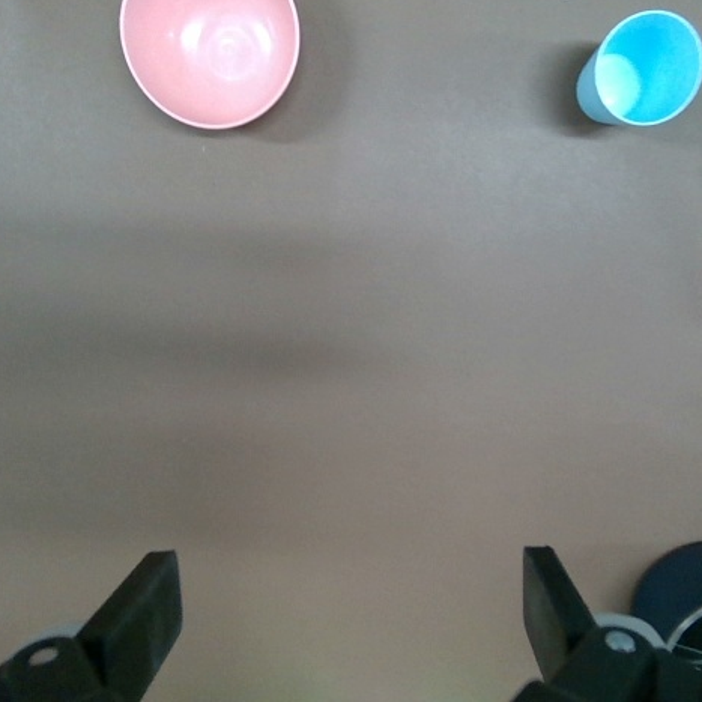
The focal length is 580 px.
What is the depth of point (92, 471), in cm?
58.6
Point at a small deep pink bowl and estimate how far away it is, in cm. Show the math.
Position in the image: (211, 47)
Opposite edges: (125, 54), (298, 54)
Span in the image = 298 - 125 = 173 px
Physical span ~ 13.3 cm
Depth = focal length * physical span / span in the image = 580 * 13.3 / 173 = 44.6 cm
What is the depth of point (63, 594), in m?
0.63
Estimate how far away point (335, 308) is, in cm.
54.1
